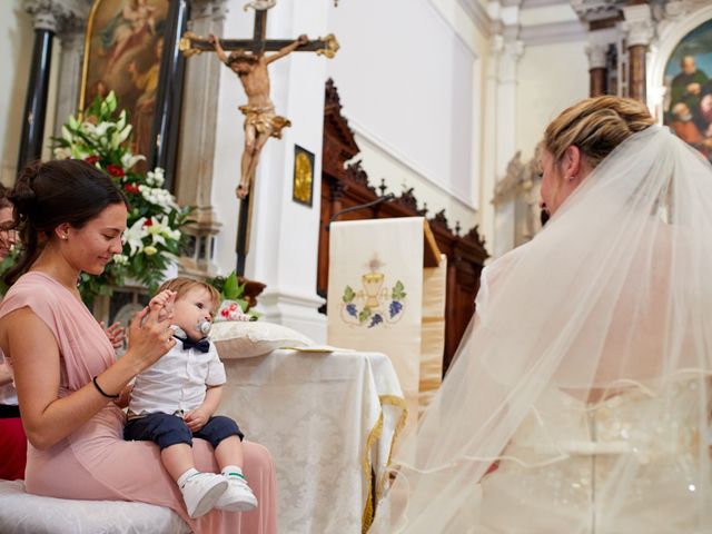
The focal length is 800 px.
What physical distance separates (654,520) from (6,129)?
6.27 metres

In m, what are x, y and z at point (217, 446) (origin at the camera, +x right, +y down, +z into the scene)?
(-0.36, 0.46, 2.05)

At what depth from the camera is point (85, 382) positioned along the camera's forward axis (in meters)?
1.89

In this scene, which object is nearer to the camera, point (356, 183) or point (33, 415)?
point (33, 415)

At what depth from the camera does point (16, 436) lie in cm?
247

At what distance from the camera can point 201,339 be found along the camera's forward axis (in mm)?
2365

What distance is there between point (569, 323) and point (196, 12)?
19.2ft

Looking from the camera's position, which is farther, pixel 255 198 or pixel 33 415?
pixel 255 198

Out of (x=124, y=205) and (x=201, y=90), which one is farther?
(x=201, y=90)

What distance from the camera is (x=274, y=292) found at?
243 inches

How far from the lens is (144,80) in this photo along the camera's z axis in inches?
256

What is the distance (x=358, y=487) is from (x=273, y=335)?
693 mm

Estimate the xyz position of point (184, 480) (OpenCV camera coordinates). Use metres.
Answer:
(-0.39, 0.48, 1.81)

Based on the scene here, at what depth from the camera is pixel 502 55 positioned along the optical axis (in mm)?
13273

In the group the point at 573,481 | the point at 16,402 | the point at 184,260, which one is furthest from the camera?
the point at 184,260

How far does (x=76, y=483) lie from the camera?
1.78 metres

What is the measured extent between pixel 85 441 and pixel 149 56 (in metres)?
5.22

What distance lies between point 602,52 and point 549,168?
10.9 meters

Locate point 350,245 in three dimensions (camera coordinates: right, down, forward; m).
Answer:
(-0.03, -0.14, 5.02)

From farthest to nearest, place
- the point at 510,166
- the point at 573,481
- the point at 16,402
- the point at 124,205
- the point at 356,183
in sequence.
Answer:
the point at 510,166 > the point at 356,183 > the point at 16,402 > the point at 124,205 > the point at 573,481

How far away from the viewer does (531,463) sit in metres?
1.53

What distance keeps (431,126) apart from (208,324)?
9.22 m

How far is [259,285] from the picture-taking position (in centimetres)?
523
